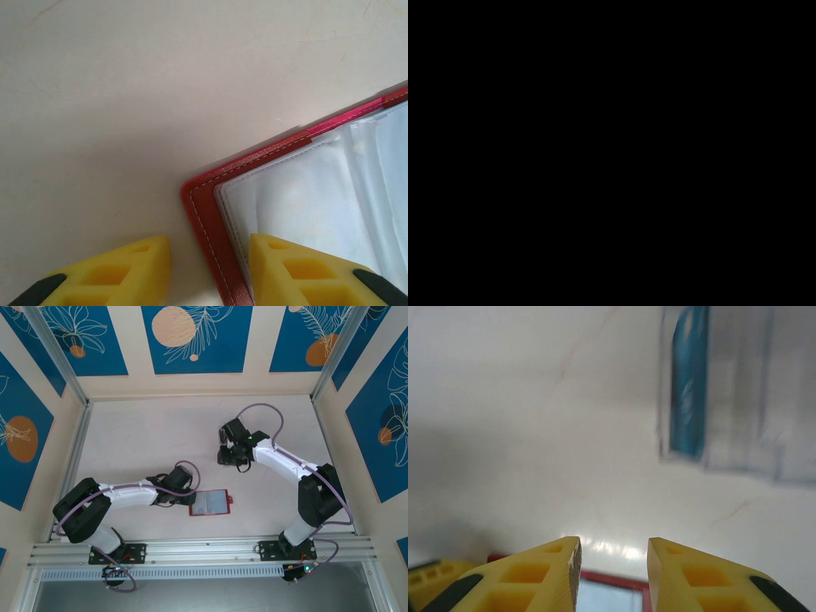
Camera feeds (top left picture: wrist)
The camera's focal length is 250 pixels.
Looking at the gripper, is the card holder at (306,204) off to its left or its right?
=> Looks like right.
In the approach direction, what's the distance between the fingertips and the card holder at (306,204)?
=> 0.7 in more.
